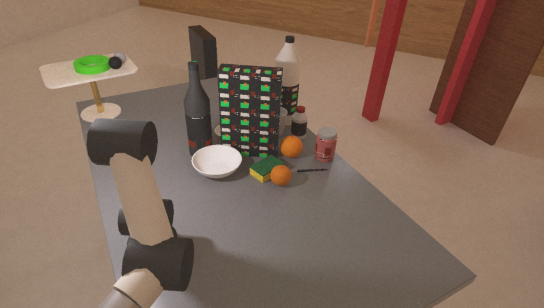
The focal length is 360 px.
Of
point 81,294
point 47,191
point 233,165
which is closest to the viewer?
point 233,165

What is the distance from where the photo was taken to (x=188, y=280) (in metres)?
0.600

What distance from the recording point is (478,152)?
7.551ft

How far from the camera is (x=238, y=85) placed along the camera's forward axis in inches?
39.61

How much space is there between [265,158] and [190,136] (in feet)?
0.785

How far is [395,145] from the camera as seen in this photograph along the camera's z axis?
232.3cm

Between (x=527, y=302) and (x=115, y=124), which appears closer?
(x=115, y=124)

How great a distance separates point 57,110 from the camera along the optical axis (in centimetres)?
251.3

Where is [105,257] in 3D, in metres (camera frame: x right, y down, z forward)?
(-0.717, 0.446, 1.536)

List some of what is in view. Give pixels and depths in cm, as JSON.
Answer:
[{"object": "bottle", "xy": [289, 76], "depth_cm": 120.3}, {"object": "box", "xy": [250, 108], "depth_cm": 104.7}, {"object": "jar", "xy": [326, 144], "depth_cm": 109.3}]

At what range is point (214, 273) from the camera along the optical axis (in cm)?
79.4

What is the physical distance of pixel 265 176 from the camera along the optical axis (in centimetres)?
103.9

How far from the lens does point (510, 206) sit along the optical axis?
1896mm

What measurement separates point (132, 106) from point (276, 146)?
63.8cm

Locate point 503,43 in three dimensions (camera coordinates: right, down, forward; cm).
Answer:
(138.7, -66.2, 213.3)

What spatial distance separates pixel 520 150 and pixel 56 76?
262.5 cm

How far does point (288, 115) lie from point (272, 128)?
8.94 inches
